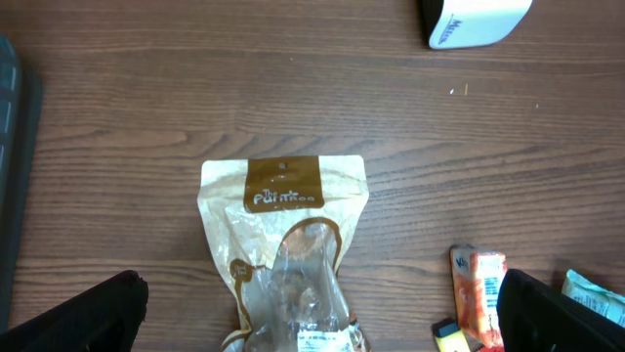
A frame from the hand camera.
<question>Could you tell me how far to the left or right the brown snack pouch @ x=280, y=204 is from the fingers (cm)?</question>
<answer>2.8 cm left</answer>
<question>Work out how far the brown snack pouch @ x=280, y=204 is from the camera's viewpoint. Measure in cm.</question>
<answer>27.5 cm</answer>
